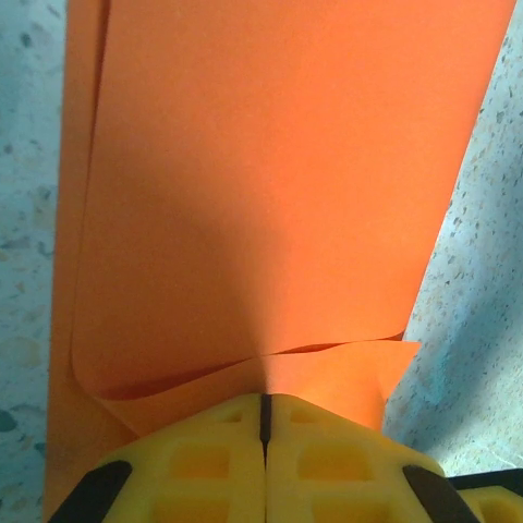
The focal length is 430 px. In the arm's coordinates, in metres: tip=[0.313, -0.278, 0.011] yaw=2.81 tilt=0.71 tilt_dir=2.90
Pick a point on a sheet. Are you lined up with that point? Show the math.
Sheet: at (271, 197)
Going straight down, the gripper lands at: (259, 410)
Offset right in the picture ~ 0.003 m
Offset up in the picture ~ 0.049 m
Picture right, in the arm's axes = (cos(yaw), sin(yaw)) = (cos(2.81), sin(2.81)) = (-0.946, 0.326)
Picture up, in the arm's axes = (-sin(yaw), cos(yaw)) = (-0.326, -0.946)
Move = offset right * picture right + offset up * picture up = 0.003 * (-0.946, 0.326) + 0.049 * (-0.326, -0.946) = (-0.019, -0.045) m
New position = tip + move = (0.313, -0.278) + (-0.019, -0.045) = (0.294, -0.323) m
Distance to move = sqrt((-0.019)**2 + (-0.045)**2) = 0.049 m
Lined up (within 0.02 m)? 0.049 >= 0.02, so no
